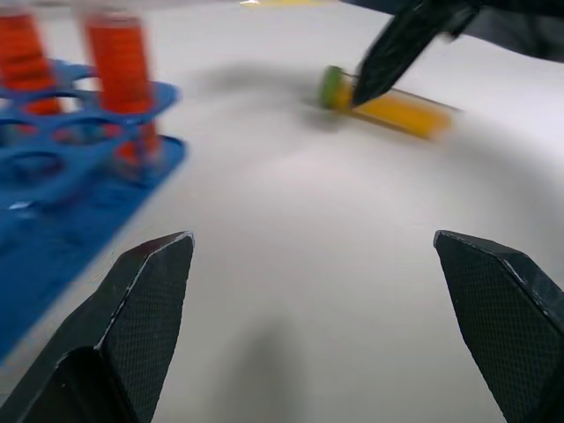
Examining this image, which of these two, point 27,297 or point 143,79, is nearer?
point 27,297

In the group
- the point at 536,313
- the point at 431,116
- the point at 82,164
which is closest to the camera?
the point at 536,313

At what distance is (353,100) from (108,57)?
0.17 metres

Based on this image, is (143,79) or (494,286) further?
(143,79)

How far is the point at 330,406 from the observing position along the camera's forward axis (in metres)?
0.12

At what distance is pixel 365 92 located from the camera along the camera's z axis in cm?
24.7

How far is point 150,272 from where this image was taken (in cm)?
7.2

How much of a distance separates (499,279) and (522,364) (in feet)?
0.05

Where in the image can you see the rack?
(54, 176)

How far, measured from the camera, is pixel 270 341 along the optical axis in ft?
0.46

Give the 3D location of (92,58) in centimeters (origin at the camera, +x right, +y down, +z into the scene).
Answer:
(-9.1, -7.5, 16.7)

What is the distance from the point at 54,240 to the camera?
0.14m

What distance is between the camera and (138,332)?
66mm

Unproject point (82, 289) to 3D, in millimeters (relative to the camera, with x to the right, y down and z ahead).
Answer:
(-85, 32, 149)

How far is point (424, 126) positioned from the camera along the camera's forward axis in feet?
0.93

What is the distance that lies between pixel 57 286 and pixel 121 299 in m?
0.10

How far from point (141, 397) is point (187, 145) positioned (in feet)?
0.64

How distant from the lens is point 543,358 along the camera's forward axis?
0.06 meters
